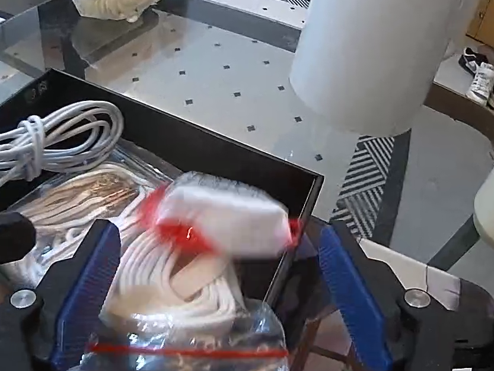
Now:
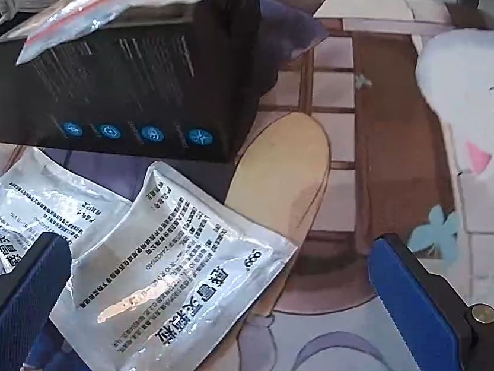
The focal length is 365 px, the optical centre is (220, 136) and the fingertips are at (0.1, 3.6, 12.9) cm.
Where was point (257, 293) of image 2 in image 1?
out of view
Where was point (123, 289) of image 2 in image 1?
out of view
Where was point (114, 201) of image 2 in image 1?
out of view
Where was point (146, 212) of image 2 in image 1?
out of view
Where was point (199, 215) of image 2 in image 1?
out of view
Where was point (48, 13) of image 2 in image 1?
[67, 201]
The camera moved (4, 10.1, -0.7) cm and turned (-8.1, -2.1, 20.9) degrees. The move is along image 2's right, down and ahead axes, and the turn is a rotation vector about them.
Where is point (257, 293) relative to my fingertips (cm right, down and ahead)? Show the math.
Match in image 1: out of view, so can't triangulate
Depth by eye ≈ 11.6 cm
Right of the camera ≈ 1.3 cm
Down from the camera ≈ 5.4 cm
Offset = (right, down, depth) − fingertips = (1.3, 5.4, 11.6) − (0.1, 3.6, 12.9) = (1.2, 1.8, -1.3) cm
Between the fingers? maybe
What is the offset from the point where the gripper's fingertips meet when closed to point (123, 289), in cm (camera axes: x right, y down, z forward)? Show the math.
Match in image 1: out of view, so can't triangulate
Depth by eye ≈ 11.9 cm
Right of the camera ≈ -3.5 cm
Down from the camera ≈ 5.5 cm
Offset = (right, down, depth) − fingertips = (-3.5, 5.5, 11.9) − (0.1, 3.6, 12.9) = (-3.6, 1.9, -1.0) cm
Between the fingers? maybe
